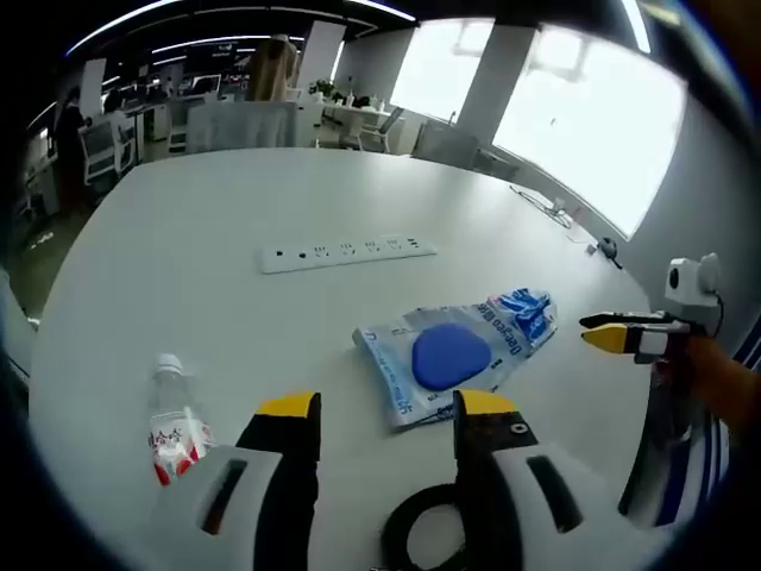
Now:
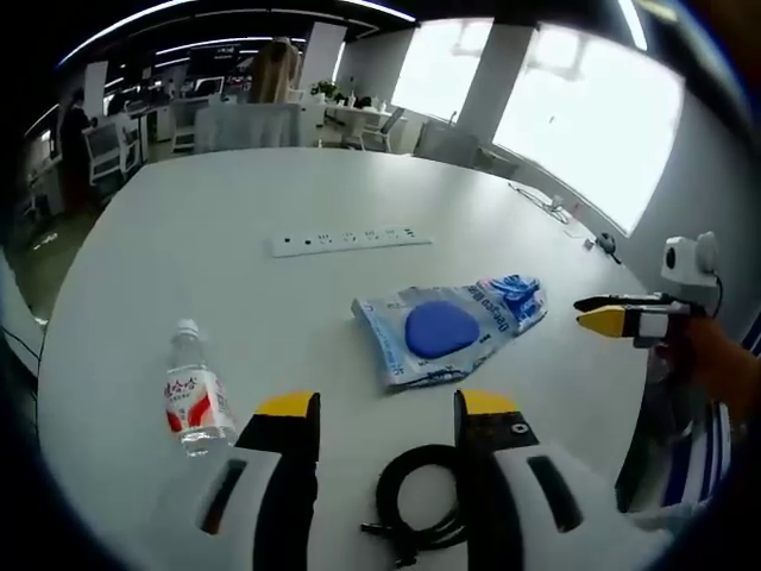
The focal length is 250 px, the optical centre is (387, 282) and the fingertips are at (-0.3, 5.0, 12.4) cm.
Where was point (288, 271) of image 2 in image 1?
[281, 290]
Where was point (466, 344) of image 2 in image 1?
[477, 371]
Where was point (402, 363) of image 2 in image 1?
[410, 399]
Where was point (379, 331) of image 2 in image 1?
[384, 363]
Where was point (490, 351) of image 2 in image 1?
[502, 377]
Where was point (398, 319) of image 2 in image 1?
[405, 346]
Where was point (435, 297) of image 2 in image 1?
[444, 320]
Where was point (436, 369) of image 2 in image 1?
[447, 403]
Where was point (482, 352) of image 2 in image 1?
[493, 380]
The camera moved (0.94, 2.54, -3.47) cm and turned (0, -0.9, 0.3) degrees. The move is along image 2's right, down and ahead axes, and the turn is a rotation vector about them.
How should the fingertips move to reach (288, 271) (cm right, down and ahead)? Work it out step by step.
In image 1: (281, 290)
Lens distortion: too large to triangulate
Depth ≈ 32.0 cm
Right of the camera ≈ -13.4 cm
Down from the camera ≈ -1.5 cm
From the fingertips = (right, down, depth) - fingertips = (-13.4, -1.5, 32.0) - (-0.3, 5.0, 12.4) = (-13.1, -6.5, 19.6) cm
Between the fingers? no
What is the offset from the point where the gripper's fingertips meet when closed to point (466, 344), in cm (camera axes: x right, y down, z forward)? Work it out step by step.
In image 1: (477, 371)
Lens distortion: too large to triangulate
Depth ≈ 29.8 cm
Right of the camera ≈ 10.0 cm
Down from the camera ≈ 7.8 cm
From the fingertips = (right, down, depth) - fingertips = (10.0, 7.8, 29.8) - (-0.3, 5.0, 12.4) = (10.3, 2.8, 17.4) cm
Between the fingers? no
